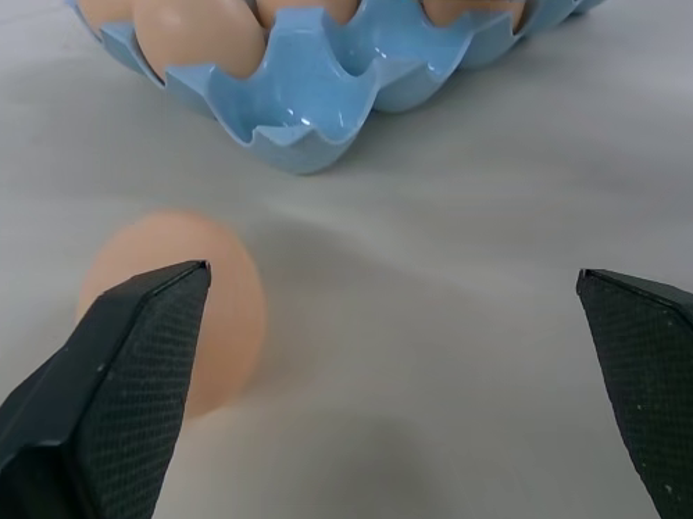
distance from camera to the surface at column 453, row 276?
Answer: 14.9 centimetres
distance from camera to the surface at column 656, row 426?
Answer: 7.7 centimetres
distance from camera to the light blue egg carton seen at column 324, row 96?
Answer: 16.7 centimetres
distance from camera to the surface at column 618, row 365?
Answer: 9.0 centimetres
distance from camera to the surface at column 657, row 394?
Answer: 7.7 centimetres
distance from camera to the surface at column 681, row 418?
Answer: 7.2 centimetres
